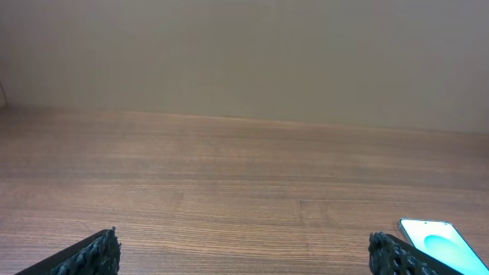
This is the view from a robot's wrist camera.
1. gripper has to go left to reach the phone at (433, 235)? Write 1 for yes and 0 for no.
0
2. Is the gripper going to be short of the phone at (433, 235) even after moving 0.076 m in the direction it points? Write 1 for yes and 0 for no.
1
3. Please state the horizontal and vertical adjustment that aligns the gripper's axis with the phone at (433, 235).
0.230 m right and 0.170 m down
